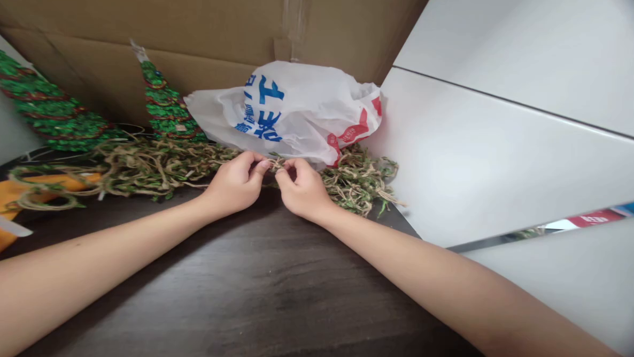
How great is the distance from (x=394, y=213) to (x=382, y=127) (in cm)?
21.9

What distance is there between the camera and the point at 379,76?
1.170 feet

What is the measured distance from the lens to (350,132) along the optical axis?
0.956 feet

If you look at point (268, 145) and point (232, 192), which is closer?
point (232, 192)

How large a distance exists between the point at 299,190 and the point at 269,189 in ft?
0.245

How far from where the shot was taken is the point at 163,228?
0.565ft

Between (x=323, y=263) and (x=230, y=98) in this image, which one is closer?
(x=323, y=263)

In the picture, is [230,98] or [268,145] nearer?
[230,98]

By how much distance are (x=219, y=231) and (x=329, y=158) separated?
0.232 metres

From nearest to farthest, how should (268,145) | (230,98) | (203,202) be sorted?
1. (203,202)
2. (230,98)
3. (268,145)

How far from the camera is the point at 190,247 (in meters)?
0.205

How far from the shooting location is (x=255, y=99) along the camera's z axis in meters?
0.236

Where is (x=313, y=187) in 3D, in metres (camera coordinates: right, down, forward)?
(-0.005, 0.016, 0.232)

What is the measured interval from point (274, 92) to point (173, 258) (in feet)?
0.977

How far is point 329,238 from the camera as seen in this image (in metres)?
0.247

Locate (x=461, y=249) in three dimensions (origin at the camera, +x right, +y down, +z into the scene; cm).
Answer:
(19.4, 12.6, 23.2)

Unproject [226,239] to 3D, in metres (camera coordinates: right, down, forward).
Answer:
(-0.123, 0.109, 0.220)

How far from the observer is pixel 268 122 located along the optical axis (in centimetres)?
25.1

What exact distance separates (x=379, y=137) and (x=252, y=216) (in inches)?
12.19

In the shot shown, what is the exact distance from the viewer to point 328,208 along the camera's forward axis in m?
0.226

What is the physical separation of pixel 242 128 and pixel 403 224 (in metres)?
0.334

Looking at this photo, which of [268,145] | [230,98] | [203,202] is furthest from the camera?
[268,145]

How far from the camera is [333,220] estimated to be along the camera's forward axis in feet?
0.735
